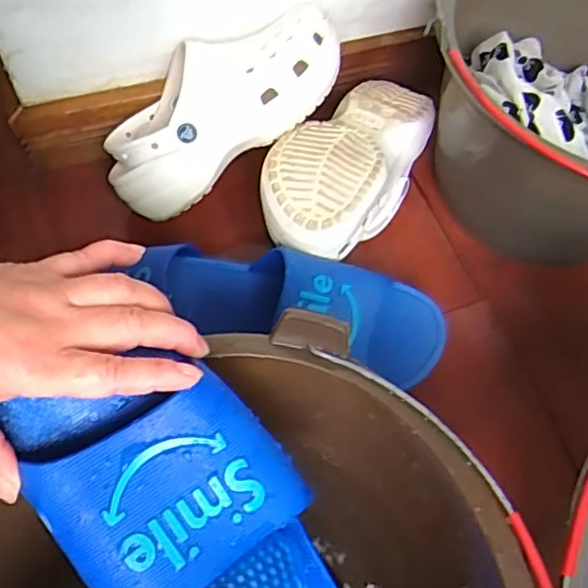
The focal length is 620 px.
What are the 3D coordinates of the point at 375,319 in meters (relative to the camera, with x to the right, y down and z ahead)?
(0.064, 0.020, 0.488)

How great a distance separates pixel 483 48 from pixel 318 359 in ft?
1.189

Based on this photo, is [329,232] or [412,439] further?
[329,232]

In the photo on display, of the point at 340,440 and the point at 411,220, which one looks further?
the point at 411,220

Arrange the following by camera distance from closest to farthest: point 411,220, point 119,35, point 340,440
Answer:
1. point 340,440
2. point 119,35
3. point 411,220

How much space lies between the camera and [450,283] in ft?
1.929

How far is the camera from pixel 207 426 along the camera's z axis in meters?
0.293

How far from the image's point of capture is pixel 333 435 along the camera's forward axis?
37.8 centimetres

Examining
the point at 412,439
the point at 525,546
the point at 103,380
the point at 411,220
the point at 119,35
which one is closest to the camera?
the point at 103,380

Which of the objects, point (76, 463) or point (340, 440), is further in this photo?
point (340, 440)

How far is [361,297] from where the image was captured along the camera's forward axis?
0.483 m

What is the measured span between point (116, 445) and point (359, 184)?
29.9 centimetres

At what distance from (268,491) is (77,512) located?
86 millimetres

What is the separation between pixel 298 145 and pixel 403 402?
11.19 inches

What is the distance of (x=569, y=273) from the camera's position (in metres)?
0.608

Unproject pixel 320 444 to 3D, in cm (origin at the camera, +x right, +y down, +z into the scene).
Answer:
(1.7, 9.5, 39.2)

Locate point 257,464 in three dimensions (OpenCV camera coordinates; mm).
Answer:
(-18, 82, 300)

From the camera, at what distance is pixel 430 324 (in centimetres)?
50.5

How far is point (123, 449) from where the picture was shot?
28.2cm

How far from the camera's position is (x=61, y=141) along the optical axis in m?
0.597

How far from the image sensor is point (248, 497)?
0.294m

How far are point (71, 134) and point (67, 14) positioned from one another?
0.389ft

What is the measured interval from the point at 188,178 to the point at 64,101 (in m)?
0.148
